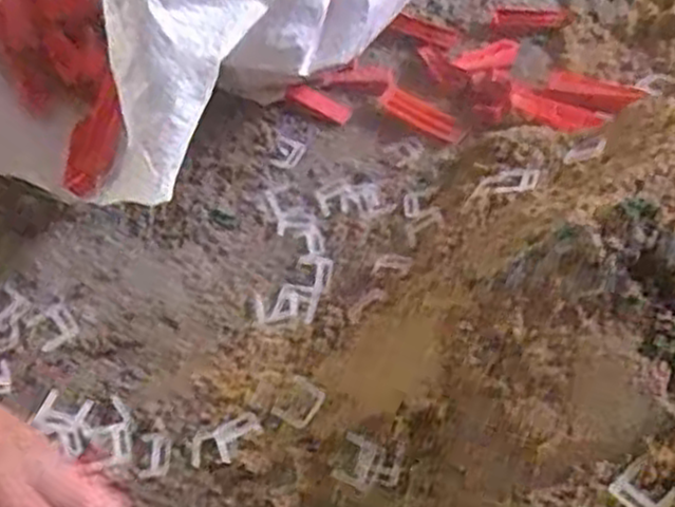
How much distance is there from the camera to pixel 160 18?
53.3 centimetres

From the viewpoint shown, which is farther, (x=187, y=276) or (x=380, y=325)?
(x=187, y=276)

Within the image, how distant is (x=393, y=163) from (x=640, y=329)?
0.286m

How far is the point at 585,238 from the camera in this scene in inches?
19.83

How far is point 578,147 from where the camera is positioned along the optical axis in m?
0.610

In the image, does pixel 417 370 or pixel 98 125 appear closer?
pixel 417 370

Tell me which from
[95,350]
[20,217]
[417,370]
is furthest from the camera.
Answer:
[20,217]

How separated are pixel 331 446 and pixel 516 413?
0.440 ft

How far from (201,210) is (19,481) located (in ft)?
1.144

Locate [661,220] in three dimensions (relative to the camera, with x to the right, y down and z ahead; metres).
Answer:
(0.200, -0.020, 0.506)

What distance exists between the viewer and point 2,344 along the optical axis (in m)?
0.639

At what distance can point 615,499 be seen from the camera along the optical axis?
46.5 cm

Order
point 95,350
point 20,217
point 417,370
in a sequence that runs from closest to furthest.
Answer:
point 417,370 → point 95,350 → point 20,217

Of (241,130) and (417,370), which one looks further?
(241,130)

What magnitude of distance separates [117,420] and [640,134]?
1.369 ft

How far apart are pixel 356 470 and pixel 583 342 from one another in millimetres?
172

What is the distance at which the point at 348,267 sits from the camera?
0.649 meters

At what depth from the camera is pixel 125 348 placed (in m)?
0.630

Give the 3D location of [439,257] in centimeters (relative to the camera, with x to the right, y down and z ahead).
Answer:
(7.3, 0.3, 59.5)

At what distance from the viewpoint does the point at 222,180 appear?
71.4 centimetres

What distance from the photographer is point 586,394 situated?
48.2 centimetres

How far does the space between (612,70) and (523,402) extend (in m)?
0.398

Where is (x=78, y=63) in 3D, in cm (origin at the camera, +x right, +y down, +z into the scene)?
(-23.0, -16.9, 75.0)
